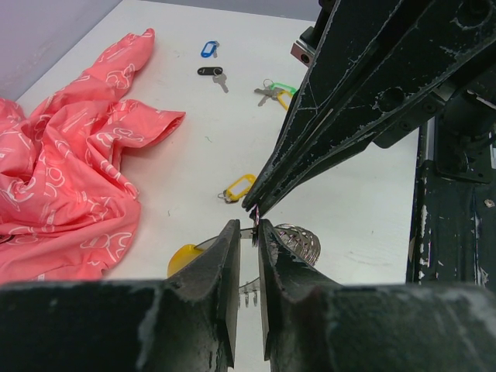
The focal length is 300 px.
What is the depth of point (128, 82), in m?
0.533
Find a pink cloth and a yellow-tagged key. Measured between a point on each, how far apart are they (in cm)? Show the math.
Pink cloth: pixel (70, 207), depth ≈ 36.6 cm
Yellow-tagged key: pixel (242, 186), depth ≈ 42.4 cm
Difference in the image plane ≈ 21.0 cm
Depth difference = 42.4 - 36.6 = 5.8 cm
Distance = sqrt(difference in the image plane^2 + depth difference^2) = sqrt(21.0^2 + 5.8^2) = 21.8 cm
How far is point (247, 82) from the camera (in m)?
0.542
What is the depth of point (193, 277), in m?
0.079
